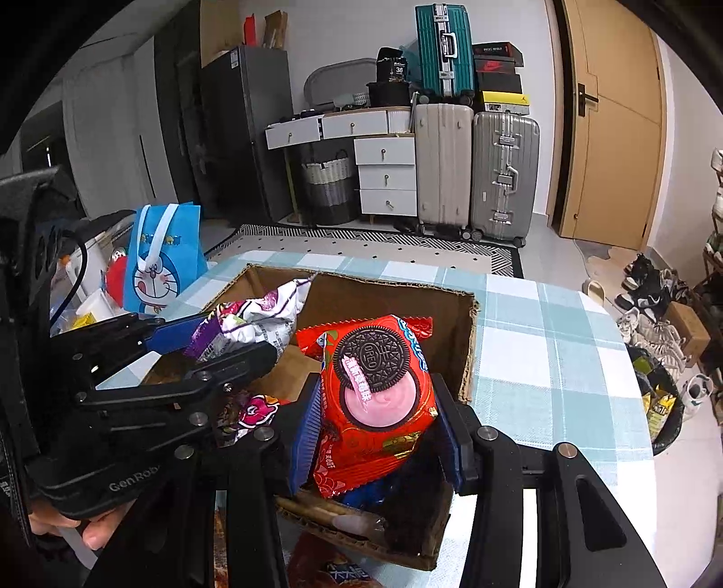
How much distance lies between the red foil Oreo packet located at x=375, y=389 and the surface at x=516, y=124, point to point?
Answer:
163.9 cm
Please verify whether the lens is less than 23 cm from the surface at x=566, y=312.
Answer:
No
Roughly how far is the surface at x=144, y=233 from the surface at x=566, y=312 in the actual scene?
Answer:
85.9 cm
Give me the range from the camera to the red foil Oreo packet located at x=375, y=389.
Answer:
9.8 cm
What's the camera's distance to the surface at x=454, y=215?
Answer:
166.0 cm
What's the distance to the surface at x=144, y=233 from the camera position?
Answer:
46.9 cm
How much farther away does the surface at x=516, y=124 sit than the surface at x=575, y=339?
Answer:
80.2 cm
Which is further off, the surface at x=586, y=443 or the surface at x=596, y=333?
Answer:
The surface at x=596, y=333
